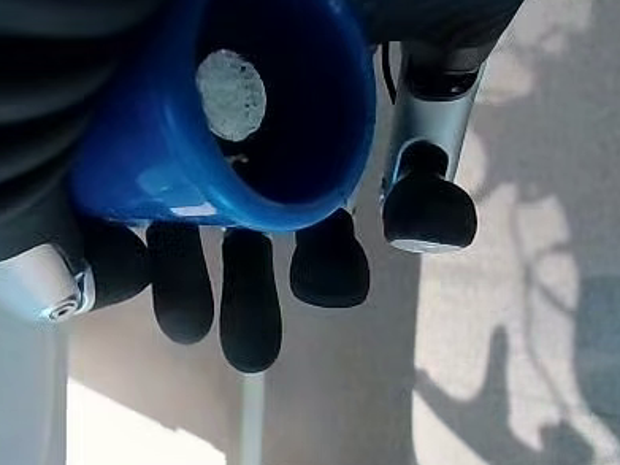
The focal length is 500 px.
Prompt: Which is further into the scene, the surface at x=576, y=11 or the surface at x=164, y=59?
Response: the surface at x=576, y=11

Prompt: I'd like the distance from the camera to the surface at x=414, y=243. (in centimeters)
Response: 12.9 cm

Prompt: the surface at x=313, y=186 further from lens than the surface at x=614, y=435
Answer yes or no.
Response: no

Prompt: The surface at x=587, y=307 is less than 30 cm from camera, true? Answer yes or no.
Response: no

